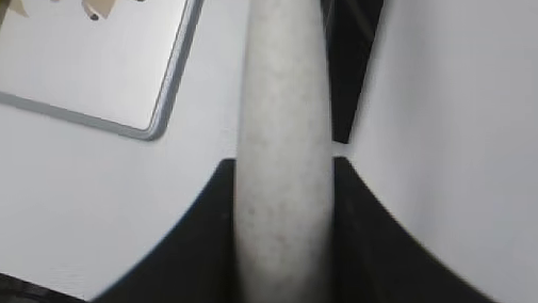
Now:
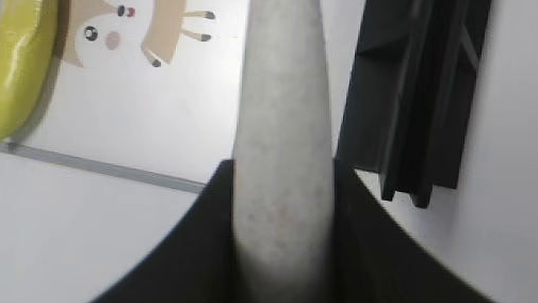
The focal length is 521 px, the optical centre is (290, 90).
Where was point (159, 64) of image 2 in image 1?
[97, 18]
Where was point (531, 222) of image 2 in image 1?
[407, 169]
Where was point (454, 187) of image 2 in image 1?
[347, 138]
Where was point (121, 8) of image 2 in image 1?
out of view
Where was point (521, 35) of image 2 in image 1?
[409, 14]
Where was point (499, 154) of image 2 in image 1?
[385, 111]
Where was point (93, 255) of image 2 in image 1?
[22, 188]
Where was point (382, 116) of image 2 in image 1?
hidden
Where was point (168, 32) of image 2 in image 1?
out of view
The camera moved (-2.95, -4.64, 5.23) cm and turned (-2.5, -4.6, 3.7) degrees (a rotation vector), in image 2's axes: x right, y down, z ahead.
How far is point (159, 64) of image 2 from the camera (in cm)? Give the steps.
Match in image 1: (97, 18)
Lens distortion: small
Without the rotation = (97, 18) rotated by (2.5, 4.6, -3.7) degrees = (137, 8)
Parallax in y = 8 − 64 = -56 px
Pixels from centre = 8 − 90 = -82 px
Depth = (focal length × move down − pixels from centre × move ahead) / parallax = (521 × (-4.64) − (-82) × 5.23) / (-56) = (-2417.44 − (-428.86)) / (-56) = -1988.58 / (-56) = 35.5 cm
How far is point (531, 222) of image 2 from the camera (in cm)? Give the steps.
Match in image 1: (407, 169)
Lens distortion: small
Without the rotation = (407, 169) rotated by (2.5, 4.6, -3.7) degrees = (455, 138)
Parallax in y = 138 − 222 = -84 px
Pixels from centre = 138 − 90 = 48 px
Depth = (focal length × move down − pixels from centre × move ahead) / parallax = (521 × (-4.64) − 48 × 5.23) / (-84) = (-2417.44 − 251.04) / (-84) = -2668.48 / (-84) = 31.8 cm
